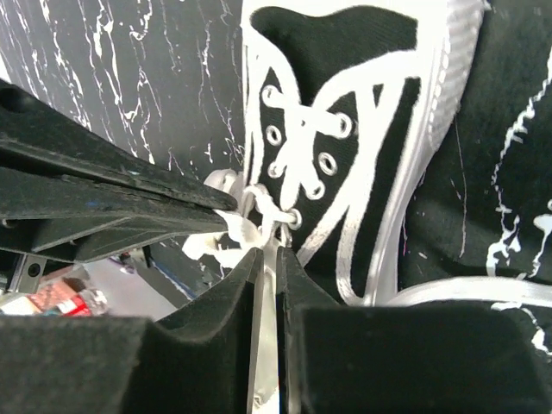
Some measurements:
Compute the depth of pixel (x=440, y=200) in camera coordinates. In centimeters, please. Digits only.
16.6
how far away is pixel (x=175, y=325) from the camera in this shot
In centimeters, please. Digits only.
7.4
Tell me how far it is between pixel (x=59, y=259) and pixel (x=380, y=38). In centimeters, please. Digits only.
15.3
